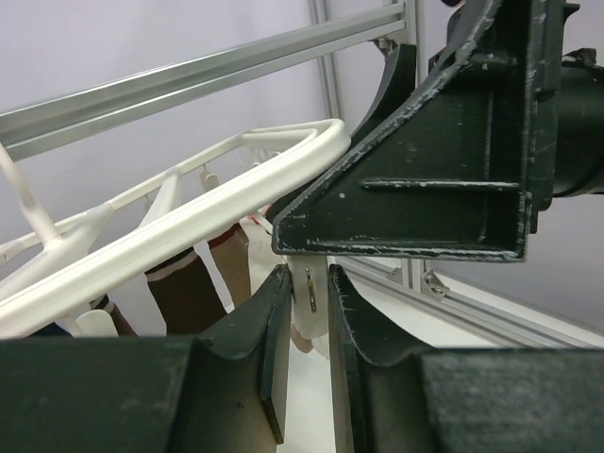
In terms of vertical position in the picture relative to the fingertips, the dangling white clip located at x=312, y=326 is further down.
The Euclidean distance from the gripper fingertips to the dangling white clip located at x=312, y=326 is 2.0 centimetres.
